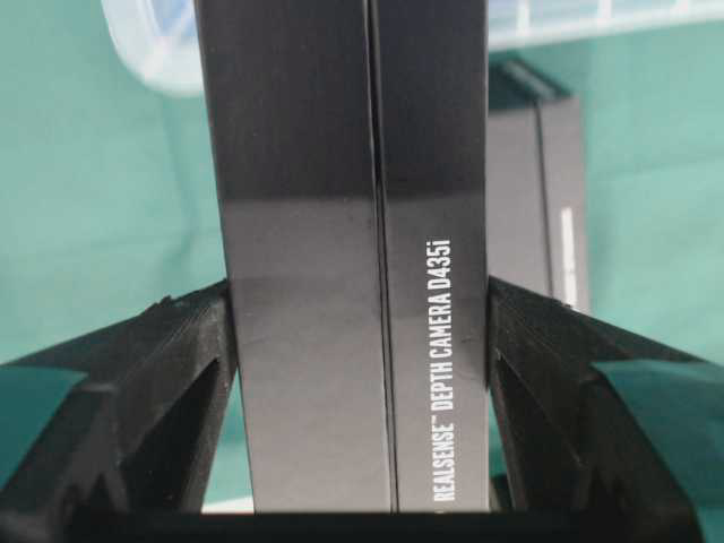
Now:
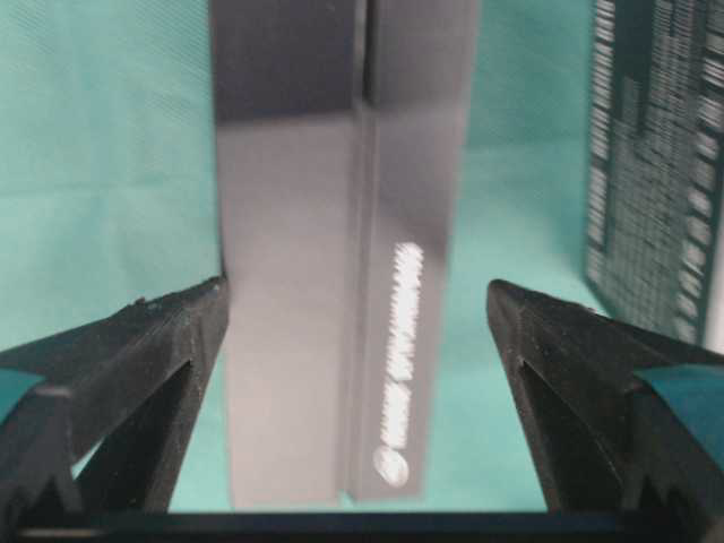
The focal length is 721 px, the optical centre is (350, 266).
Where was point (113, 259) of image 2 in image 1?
[191, 275]
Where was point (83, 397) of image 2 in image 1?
on the gripper
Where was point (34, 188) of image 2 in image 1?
[149, 238]
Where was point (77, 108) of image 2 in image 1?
[172, 196]
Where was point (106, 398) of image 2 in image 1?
on the gripper
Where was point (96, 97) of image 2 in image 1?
[182, 191]
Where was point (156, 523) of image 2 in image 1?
on the gripper
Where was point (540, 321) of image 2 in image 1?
on the gripper
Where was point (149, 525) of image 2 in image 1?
on the gripper
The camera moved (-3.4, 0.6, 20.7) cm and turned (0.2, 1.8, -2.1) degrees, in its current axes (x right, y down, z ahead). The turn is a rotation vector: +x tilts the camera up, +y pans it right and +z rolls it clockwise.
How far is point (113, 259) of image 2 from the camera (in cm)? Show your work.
Match in image 1: (191, 275)
Lens distortion: small
With the camera's turn undone = (191, 275) rotated by (-0.2, -1.8, 2.1) degrees = (167, 271)
Shift in x = 167 − 113 = 54 px
Pixels from centre = 167 − 350 = -183 px
Depth = (focal length × move right − pixels from centre × move ahead) ÷ shift = (721 × (-3.4) − (-183) × 20.7) ÷ 54 = (-2451.4 − (-3788.1)) ÷ 54 = 1336.7 ÷ 54 = 24.8 cm
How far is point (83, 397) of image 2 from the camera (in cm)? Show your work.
Match in image 1: it moves with the camera, so can't triangulate
Depth ≈ 9.8 cm
